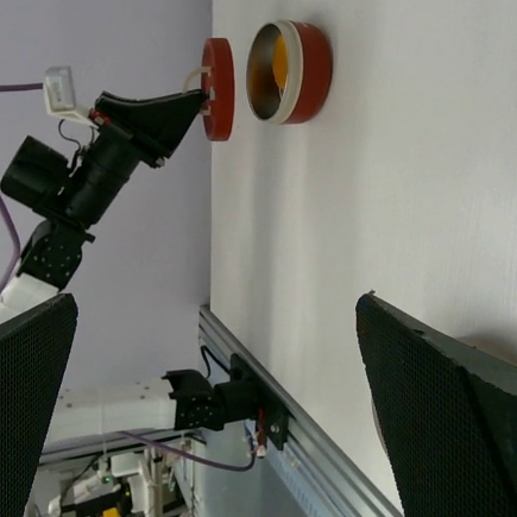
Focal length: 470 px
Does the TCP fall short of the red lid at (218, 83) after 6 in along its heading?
Yes
